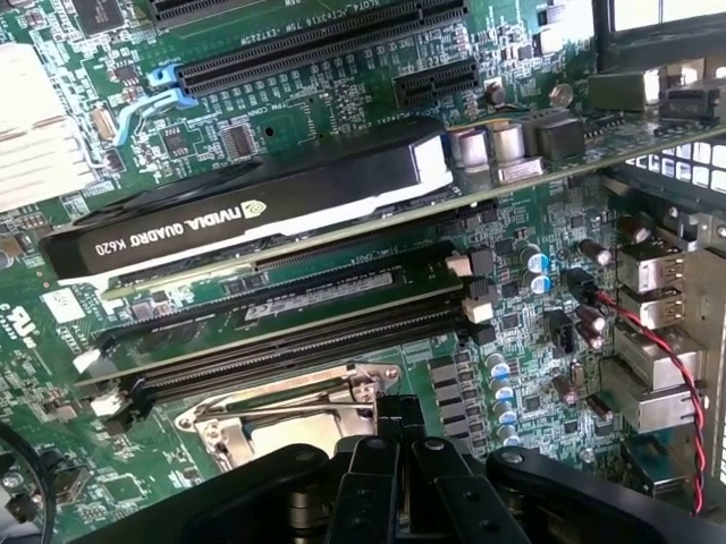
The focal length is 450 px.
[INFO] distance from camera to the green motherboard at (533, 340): 19 cm
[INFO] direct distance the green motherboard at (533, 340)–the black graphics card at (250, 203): 15 cm
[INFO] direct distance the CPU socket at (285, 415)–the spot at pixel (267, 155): 11 cm
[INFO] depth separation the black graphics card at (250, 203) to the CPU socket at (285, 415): 10 cm
